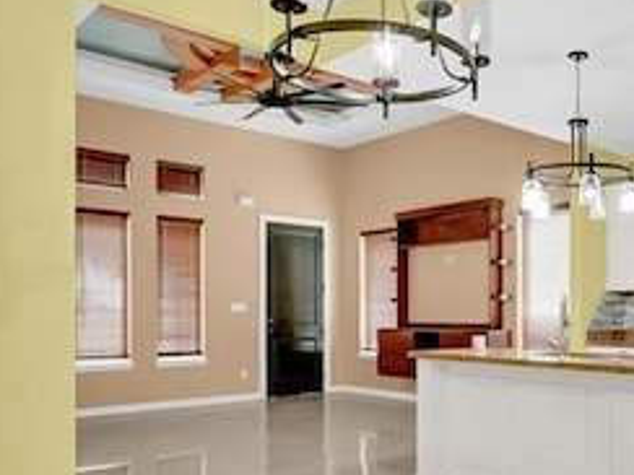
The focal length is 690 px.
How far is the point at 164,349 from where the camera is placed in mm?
8284

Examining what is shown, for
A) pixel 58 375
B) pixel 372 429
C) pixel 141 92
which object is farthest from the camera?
pixel 141 92

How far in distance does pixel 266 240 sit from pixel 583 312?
4.27 metres

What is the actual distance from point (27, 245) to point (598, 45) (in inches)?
122

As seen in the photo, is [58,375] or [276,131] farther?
[276,131]

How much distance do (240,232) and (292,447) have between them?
11.6 feet

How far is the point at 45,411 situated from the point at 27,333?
37 centimetres

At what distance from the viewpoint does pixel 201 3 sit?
412 centimetres

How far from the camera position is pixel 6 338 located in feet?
11.5

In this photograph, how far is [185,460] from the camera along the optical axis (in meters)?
5.50

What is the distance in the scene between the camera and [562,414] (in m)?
3.51

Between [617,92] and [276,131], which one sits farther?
[276,131]

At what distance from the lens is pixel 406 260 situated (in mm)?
8682

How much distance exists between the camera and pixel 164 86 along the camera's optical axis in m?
7.63

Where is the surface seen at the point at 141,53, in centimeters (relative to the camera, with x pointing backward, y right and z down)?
(-689, -144, -161)

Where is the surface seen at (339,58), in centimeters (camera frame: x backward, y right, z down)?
(-442, 19, -108)

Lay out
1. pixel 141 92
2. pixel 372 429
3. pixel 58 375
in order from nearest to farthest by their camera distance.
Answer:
pixel 58 375
pixel 372 429
pixel 141 92

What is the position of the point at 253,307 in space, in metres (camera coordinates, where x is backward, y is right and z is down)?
(-8.81, -0.67, 0.89)

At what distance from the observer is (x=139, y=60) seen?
712 centimetres

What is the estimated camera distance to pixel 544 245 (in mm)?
7027

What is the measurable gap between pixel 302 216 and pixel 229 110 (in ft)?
5.52

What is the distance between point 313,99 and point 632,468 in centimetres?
243

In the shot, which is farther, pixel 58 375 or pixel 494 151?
pixel 494 151
